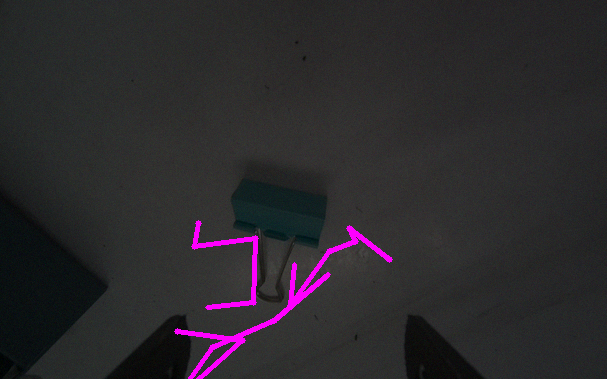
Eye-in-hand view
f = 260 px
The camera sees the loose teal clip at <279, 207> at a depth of 5.5 inches.
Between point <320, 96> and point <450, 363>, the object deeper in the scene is point <320, 96>.
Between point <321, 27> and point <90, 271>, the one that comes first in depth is point <321, 27>.
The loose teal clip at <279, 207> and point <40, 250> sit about 6.9 inches from each other.
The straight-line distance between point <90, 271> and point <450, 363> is 9.2 inches.
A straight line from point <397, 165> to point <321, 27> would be 2.9 inches long.
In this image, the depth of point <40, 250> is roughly 6.9 inches.
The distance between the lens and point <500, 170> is 5.3 inches.
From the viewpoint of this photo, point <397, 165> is 5.5 inches away.
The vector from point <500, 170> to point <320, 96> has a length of 3.8 inches.
